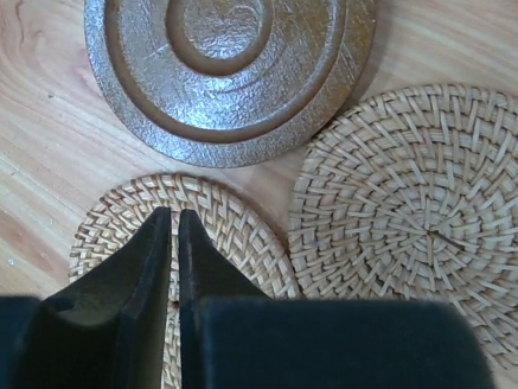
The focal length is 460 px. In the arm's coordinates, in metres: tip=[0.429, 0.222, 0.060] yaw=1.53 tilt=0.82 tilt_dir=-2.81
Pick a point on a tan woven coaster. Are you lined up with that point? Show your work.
Tan woven coaster: pixel (238, 233)
Where the gripper would land, going straight down: (214, 197)
Gap right in the image ≈ 0.010 m
Gap up in the image ≈ -0.014 m
Image right, in the arm's axes = (cos(yaw), sin(yaw)) = (cos(1.53), sin(1.53)) = (0.041, 0.999)
Image up, in the arm's axes = (-sin(yaw), cos(yaw)) = (-0.999, 0.041)
Move = gap right × image right + gap up × image up = 0.010 × (0.041, 0.999) + (-0.014) × (-0.999, 0.041) = (0.014, 0.009) m
Goal = tip + move = (0.429, 0.222) + (0.014, 0.009) = (0.443, 0.231) m
Distance to move = √(0.014² + 0.009²) = 0.017 m
Lined up (within 0.02 m)? 0.017 < 0.02, so yes
